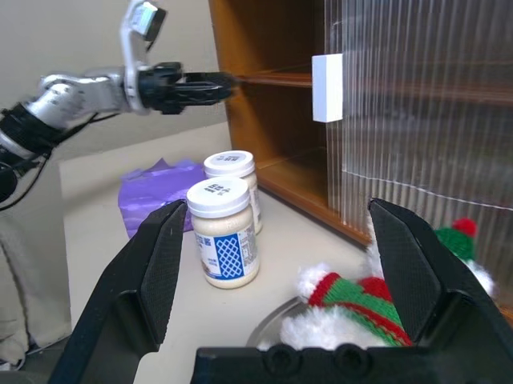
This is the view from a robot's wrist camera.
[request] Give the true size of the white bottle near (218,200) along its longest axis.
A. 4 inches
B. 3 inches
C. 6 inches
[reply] A.
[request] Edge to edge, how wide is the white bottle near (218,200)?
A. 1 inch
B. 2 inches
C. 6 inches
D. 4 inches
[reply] B.
